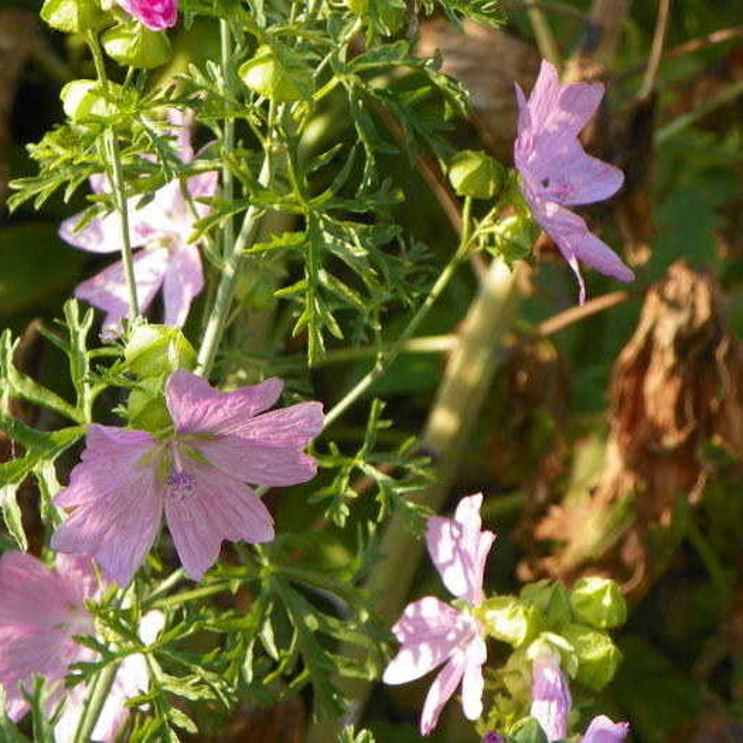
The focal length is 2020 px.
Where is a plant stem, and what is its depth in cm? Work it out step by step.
Pixel: (116, 181)
Opposite edges: (94, 31), (136, 314)
Span in the image = √((136 − 94)² + (314 − 31)²) = 286 px
Actual span ≈ 5.4 cm
Depth = focal length × actual span ÷ span in the image = 2020 × 5.4 ÷ 286 = 38.1 cm
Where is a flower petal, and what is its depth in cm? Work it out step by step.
Pixel: (116, 524)
Opposite edges: (89, 551), (162, 477)
Span in the image = √((162 − 89)² + (551 − 477)²) = 104 px
Actual span ≈ 1.9 cm
Depth = focal length × actual span ÷ span in the image = 2020 × 1.9 ÷ 104 = 36.9 cm
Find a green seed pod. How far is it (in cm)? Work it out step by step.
Pixel: (159, 351)
Opposite edges: (126, 353), (193, 350)
Span in the image = √((193 − 126)² + (353 − 350)²) = 67 px
Actual span ≈ 1.2 cm
Depth = focal length × actual span ÷ span in the image = 2020 × 1.2 ÷ 67 = 36.2 cm
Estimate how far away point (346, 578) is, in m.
0.43
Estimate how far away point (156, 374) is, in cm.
35.8
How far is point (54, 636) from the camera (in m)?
0.45
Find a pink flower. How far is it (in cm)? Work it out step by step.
Pixel: (187, 477)
Opposite edges: (51, 545), (320, 409)
Span in the image = √((320 − 51)² + (545 − 409)²) = 301 px
Actual span ≈ 5.6 cm
Depth = focal length × actual span ÷ span in the image = 2020 × 5.6 ÷ 301 = 37.6 cm
